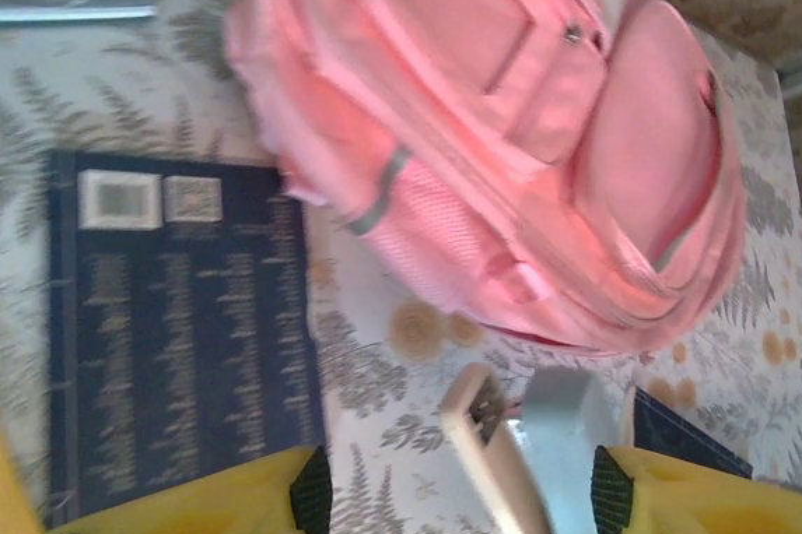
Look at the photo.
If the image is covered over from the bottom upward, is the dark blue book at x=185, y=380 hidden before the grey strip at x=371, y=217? yes
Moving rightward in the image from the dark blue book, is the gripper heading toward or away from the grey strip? toward
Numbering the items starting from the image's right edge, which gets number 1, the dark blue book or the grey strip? the grey strip
